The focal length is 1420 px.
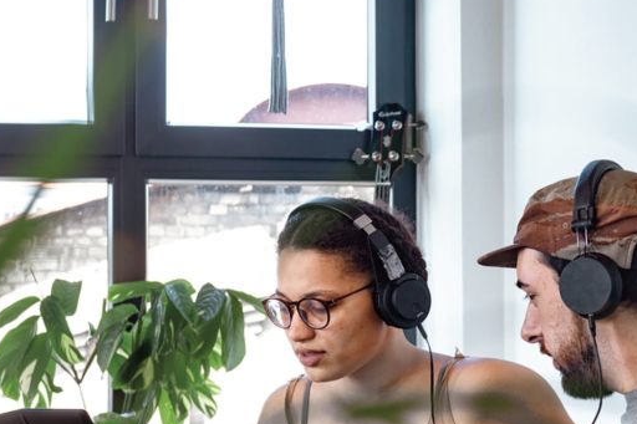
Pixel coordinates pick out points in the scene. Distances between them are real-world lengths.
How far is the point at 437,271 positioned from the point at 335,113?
63 cm

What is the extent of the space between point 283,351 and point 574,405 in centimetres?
130

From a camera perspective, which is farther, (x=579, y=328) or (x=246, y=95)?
(x=246, y=95)

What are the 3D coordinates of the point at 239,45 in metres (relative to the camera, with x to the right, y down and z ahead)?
(-0.23, -0.48, 4.17)

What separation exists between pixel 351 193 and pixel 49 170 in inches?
158

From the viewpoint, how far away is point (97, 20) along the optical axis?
13.5 ft

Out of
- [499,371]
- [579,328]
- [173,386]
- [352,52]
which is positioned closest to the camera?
[579,328]

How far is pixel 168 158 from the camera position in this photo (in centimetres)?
412

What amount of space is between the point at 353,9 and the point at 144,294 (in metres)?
1.18

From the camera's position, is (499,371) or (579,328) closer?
(579,328)

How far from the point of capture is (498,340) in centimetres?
359

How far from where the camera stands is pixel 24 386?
144 inches

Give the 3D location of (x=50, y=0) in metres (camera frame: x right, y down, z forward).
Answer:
(-0.75, -0.60, 4.11)

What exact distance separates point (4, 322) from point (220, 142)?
1.07m

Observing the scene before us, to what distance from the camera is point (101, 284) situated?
4073mm

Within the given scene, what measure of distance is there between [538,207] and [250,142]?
2.38 metres

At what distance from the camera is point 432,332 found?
3871 mm

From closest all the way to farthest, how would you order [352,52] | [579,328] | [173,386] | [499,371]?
[579,328]
[499,371]
[173,386]
[352,52]

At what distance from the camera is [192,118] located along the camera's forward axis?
13.6 ft

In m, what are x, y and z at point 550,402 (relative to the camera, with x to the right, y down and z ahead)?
(0.36, 0.29, 2.16)

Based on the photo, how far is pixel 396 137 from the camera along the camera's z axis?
4.12 metres

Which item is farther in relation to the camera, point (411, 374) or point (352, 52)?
point (352, 52)

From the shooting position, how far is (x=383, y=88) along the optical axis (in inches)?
166
